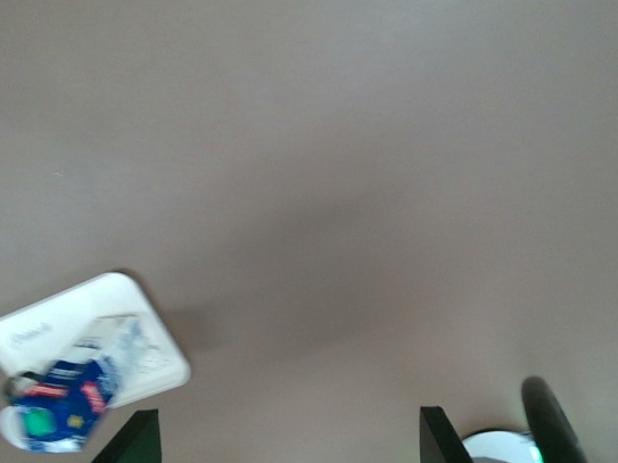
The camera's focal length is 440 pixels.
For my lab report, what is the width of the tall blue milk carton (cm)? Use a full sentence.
The span of the tall blue milk carton from edge to edge is 9.5 centimeters.
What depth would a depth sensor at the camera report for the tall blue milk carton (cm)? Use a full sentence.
Measured from the camera, the tall blue milk carton is 52.9 centimeters away.
